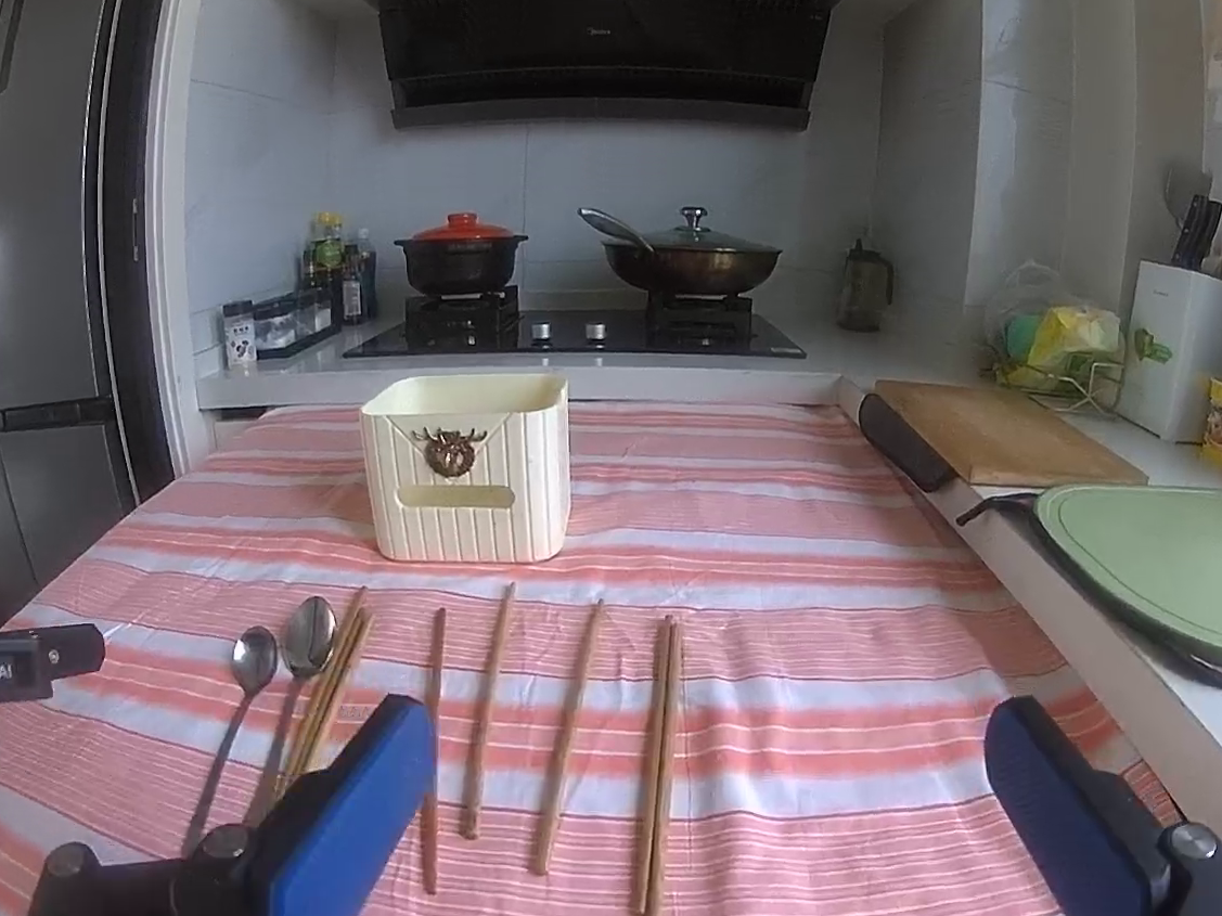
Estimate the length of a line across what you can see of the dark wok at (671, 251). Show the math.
True span ≈ 29.9 cm
Endpoints: (605, 251), (779, 251)
Span in pixels = 779 − 605 = 174 px
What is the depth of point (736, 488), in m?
0.662
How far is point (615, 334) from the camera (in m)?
1.099
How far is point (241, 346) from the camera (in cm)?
87.3
